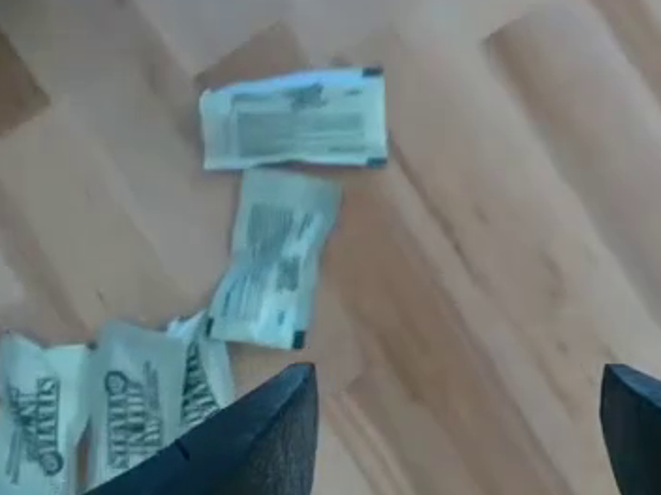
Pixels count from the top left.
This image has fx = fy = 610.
What depth does the camera see pixel x=278, y=165 at? Answer: about 219 mm
Say the depth of pixel x=506, y=430. Answer: about 208 mm
Between pixel x=278, y=165 and pixel x=620, y=460, what's the distance? Answer: about 156 mm
Is pixel x=620, y=460 nearer to the point the photo was taken from than pixel x=59, y=209? Return a boolean. Answer: true
